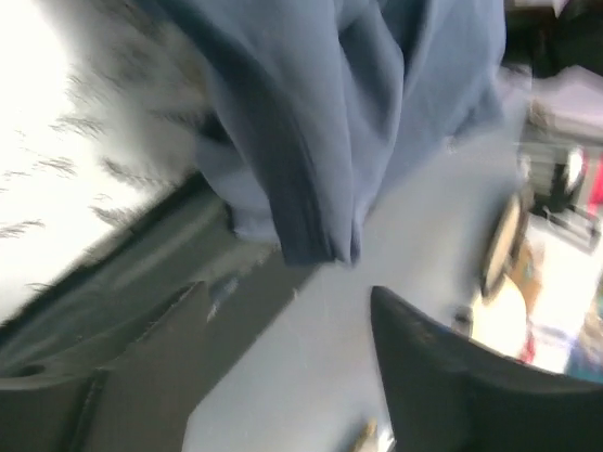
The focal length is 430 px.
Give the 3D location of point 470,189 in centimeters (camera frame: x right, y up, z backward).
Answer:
(22.3, 4.8, -56.8)

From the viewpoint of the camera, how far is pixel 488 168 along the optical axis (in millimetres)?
605

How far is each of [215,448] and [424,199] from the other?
0.310 metres

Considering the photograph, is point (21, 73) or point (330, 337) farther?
point (330, 337)

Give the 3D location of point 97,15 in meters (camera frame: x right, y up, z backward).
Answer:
(-0.073, 0.076, -0.152)

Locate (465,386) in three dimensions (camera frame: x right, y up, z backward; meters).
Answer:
(0.029, -0.028, -0.074)

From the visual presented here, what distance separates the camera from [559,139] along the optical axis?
0.678m

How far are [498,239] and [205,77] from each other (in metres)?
0.671

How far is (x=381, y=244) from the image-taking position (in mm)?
399

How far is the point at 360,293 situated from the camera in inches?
15.54

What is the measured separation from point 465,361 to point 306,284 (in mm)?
233

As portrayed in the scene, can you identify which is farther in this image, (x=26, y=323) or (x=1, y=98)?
(x=26, y=323)

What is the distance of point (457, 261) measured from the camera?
61.7cm

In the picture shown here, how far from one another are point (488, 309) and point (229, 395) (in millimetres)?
728

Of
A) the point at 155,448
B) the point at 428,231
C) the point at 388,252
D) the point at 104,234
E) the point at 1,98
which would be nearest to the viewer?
the point at 155,448

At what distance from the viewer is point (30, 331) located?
16.4 centimetres

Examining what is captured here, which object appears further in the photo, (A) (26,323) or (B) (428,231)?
(B) (428,231)

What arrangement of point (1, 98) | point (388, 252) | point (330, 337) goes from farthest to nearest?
point (388, 252) → point (330, 337) → point (1, 98)

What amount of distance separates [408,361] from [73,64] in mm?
148

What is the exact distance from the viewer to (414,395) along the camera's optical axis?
3.90 inches

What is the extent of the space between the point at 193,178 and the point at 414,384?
147 mm

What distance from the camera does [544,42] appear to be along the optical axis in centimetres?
34.2

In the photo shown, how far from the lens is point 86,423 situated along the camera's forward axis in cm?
6.8
